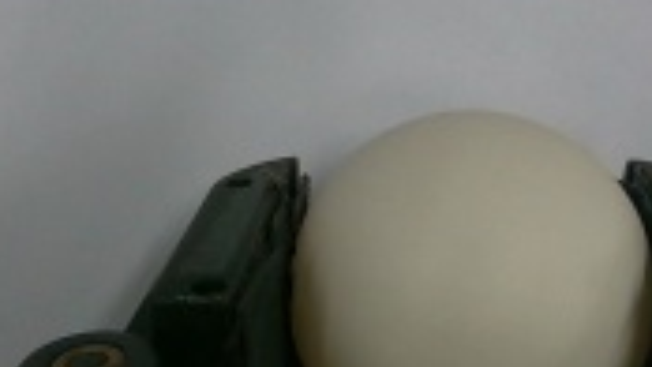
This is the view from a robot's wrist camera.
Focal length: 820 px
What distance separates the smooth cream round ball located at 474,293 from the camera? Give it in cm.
Roughly 6.5cm.
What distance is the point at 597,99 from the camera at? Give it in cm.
Roughly 11.8cm.
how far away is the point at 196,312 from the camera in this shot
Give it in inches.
Roughly 2.5in.
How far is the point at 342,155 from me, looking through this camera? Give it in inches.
Roughly 4.5in.
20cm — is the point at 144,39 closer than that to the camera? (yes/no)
Yes.
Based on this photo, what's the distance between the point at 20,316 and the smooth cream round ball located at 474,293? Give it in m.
Roughly 0.067m.
